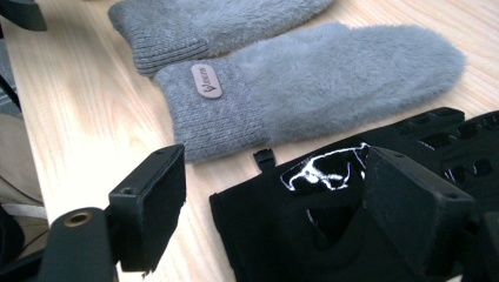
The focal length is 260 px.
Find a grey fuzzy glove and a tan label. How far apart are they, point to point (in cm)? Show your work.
Grey fuzzy glove: at (315, 81), depth ≈ 17.8 cm
Tan label: at (206, 82), depth ≈ 17.6 cm
Offset in the image plane ≈ 7.6 cm
Depth offset = 17.8 − 17.6 = 0.2 cm
Distance = √(offset in the image plane² + depth offset²) = √(7.6² + 0.2²) = 7.6 cm
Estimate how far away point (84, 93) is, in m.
0.220
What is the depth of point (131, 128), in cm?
20.0
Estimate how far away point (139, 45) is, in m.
0.198
